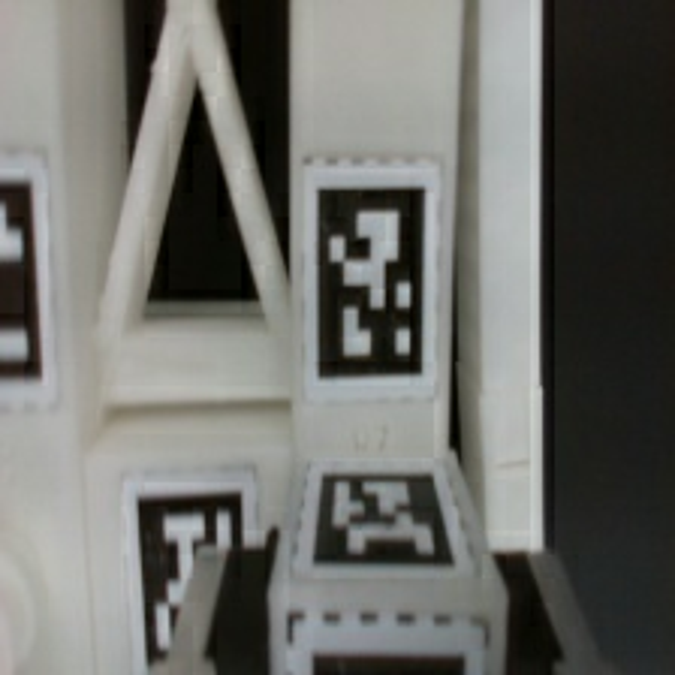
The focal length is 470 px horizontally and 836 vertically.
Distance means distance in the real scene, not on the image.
**Calculate the distance from pixel (10,489) to pixel (146,134).**
Just about 46 millimetres.

**How far would I have to move to get from pixel (125,381) to pixel (82,311) in a straight line?**
I get 11 millimetres.

**Say the depth of pixel (405,640).**
About 61 millimetres.

**What's the length of the vector from pixel (113,495) to pixel (402,236)?**
It's about 62 millimetres.

